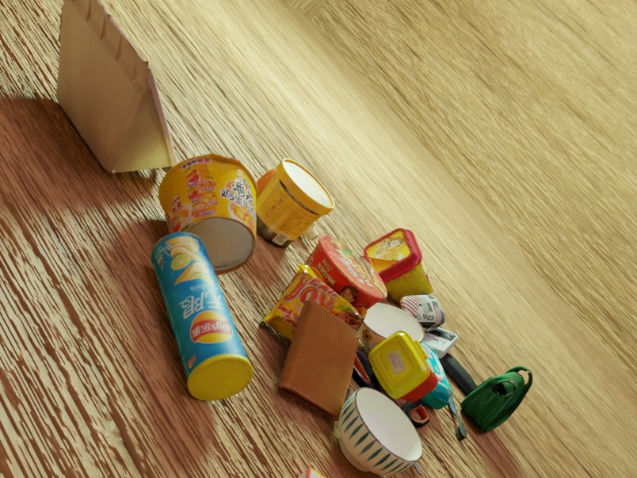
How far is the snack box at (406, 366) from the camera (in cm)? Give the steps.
Edges: (387, 337), (417, 400)
Actual span across the view ≈ 10.5 cm
Span in pixels = √((417 − 387)² + (400 − 337)²) = 70 px
Focal length ≈ 730 px
Depth = focal length × actual span ÷ span in pixels = 730 × 10.5 ÷ 70 = 109.5 cm
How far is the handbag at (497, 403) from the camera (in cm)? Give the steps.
Edges: (471, 422), (528, 368)
Actual span across the view ≈ 14.1 cm
Span in pixels = √((528 − 471)² + (422 − 368)²) = 79 px
Depth = focal length × actual span ÷ span in pixels = 730 × 14.1 ÷ 79 = 130.3 cm
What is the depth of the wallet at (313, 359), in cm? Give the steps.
Edges: (337, 317), (308, 404)
Actual span across the view ≈ 12.2 cm
Span in pixels = √((337 − 308)² + (404 − 317)²) = 92 px
Depth = focal length × actual span ÷ span in pixels = 730 × 12.2 ÷ 92 = 96.8 cm
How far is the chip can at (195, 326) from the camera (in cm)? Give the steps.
Edges: (171, 233), (225, 398)
Actual span across the view ≈ 20.1 cm
Span in pixels = √((225 − 171)² + (398 − 233)²) = 174 px
Depth = focal length × actual span ÷ span in pixels = 730 × 20.1 ÷ 174 = 84.3 cm
